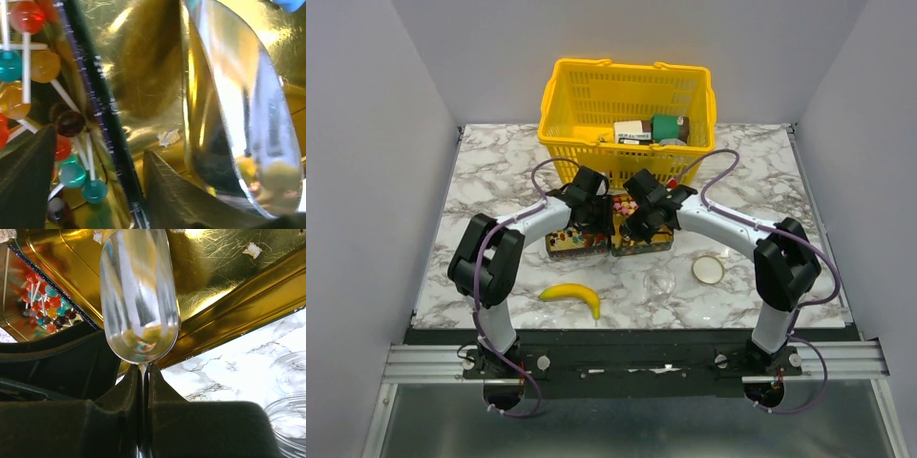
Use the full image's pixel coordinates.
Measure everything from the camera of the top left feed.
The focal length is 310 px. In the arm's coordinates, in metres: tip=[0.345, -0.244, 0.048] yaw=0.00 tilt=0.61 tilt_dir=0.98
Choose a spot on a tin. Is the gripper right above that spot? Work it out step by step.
Tin: pixel (156, 53)
Spot straight below the gripper: (97, 158)
Offset right in the image: about 0.043 m
Offset up in the image: about 0.044 m
Image right, in the arm's axes = (cos(yaw), sin(yaw)) = (cos(0.00), sin(0.00)) = (1.000, 0.000)
Image up, in the arm's axes = (-sin(yaw), cos(yaw)) = (0.000, 1.000)
Move = offset right * image right + offset up * image up = 0.043 * (1.000, 0.000) + 0.044 * (0.000, 1.000) = (0.043, 0.044) m
Target = tip + move = (0.345, -0.244) + (0.043, 0.044) = (0.388, -0.200) m
Length of the move = sqrt(0.043^2 + 0.044^2) = 0.062 m
Lined up (within 0.02 m)? 0.062 >= 0.02, so no
